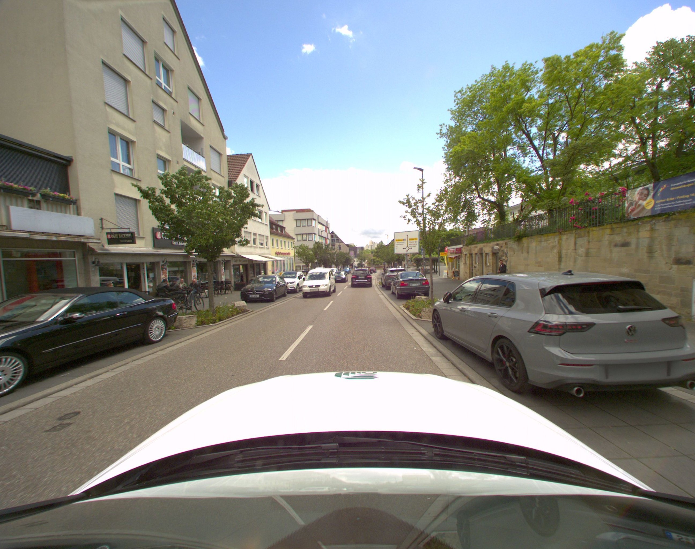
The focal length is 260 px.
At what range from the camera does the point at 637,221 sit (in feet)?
24.0

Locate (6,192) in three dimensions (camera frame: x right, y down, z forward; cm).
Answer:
(-1037, -238, 780)

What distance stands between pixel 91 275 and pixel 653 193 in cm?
1874

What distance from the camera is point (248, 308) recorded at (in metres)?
11.2

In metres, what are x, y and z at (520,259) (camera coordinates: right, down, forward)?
(8.99, -0.74, 13.94)

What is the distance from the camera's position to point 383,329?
22.6 ft

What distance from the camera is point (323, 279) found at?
1673 cm

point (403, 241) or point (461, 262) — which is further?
point (461, 262)

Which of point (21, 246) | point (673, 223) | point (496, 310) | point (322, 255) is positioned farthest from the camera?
point (322, 255)

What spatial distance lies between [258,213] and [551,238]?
40.5 ft

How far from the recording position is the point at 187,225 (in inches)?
372

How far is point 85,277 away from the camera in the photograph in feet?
33.3

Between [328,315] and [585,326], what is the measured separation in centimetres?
742

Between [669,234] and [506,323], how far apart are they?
22.8 ft

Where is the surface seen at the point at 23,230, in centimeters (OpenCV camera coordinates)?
(-1008, -127, 797)

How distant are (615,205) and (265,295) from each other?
14.9m

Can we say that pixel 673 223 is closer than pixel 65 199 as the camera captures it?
Yes

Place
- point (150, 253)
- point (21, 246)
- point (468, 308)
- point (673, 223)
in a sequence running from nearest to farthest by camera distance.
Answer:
1. point (468, 308)
2. point (673, 223)
3. point (21, 246)
4. point (150, 253)

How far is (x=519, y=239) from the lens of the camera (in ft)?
45.7

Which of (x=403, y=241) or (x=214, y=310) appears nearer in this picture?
(x=214, y=310)

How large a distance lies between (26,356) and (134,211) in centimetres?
1125

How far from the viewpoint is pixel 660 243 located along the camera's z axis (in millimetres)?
6717

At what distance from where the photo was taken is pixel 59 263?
9771mm
